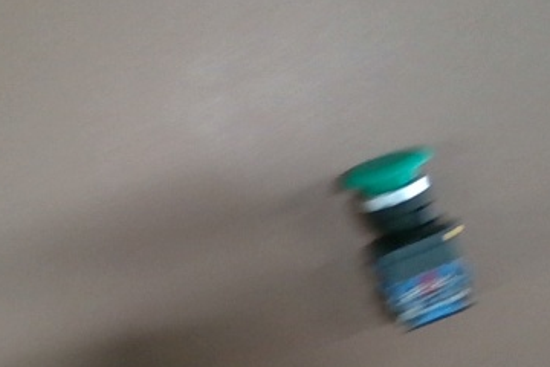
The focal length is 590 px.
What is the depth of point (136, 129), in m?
0.29
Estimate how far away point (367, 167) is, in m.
0.28
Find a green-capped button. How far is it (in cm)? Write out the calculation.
Location: (408, 240)
Edges: (380, 155), (441, 318)
Size in the image = √((441 − 380)² + (318 − 155)²) = 174 px
Real size ≈ 8.1 cm
Distance from the camera = focal length × real size / size in the image = 590 × 8.1 / 174 = 27.5 cm
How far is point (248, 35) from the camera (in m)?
0.28
